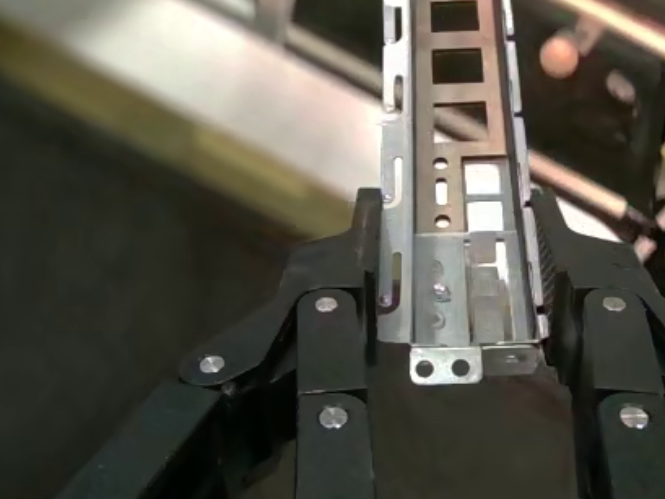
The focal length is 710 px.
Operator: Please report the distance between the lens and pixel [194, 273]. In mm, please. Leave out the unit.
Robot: 399
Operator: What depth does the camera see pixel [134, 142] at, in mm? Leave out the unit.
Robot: 439
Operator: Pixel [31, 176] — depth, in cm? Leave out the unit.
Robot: 41.1
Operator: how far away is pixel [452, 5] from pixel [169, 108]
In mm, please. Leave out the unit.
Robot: 298
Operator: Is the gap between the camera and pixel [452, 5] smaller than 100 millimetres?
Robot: No
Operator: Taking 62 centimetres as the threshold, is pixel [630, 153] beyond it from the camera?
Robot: Yes
